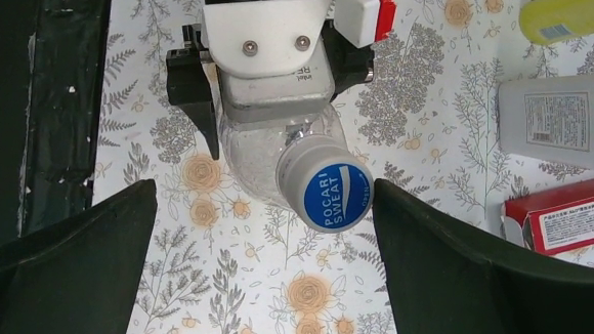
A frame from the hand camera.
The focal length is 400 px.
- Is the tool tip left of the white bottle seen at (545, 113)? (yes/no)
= yes
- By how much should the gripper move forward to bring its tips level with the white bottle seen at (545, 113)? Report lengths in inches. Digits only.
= 6.4
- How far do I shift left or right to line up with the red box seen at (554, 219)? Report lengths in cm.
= right by 28.4
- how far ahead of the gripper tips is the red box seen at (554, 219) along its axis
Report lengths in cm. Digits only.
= 11.0
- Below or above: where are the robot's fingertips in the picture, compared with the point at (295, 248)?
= above
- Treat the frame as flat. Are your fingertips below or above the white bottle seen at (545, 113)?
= below
